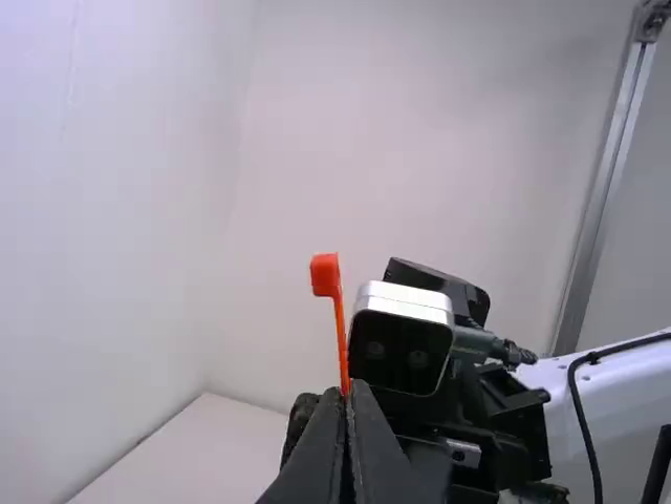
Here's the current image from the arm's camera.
Is the camera closer to the spot at 38,301 than to the spot at 330,428?
no
Give an estimate of the distance between the spot at 330,428 and the spot at 365,233. I need it in inches. Use a full sentence.
Measured point to point, the spot at 330,428 and the spot at 365,233 are 34.6 inches apart.
Is the camera closer to the spot at 365,233 than to the spot at 641,382?
no
Judging by depth only, is the spot at 529,400 nearer to the viewer than the spot at 319,366?
yes
how far away is the spot at 605,236 from the camera in this shot
I need it in inches. Use a full sentence.
The estimated depth of the spot at 605,236 from the camera is 32.0 inches.
How far would I have to move to get from the spot at 38,301 to the spot at 641,382 in a straight line in inches? Use a full sentence.
A straight line from the spot at 38,301 to the spot at 641,382 would be 25.9 inches long.
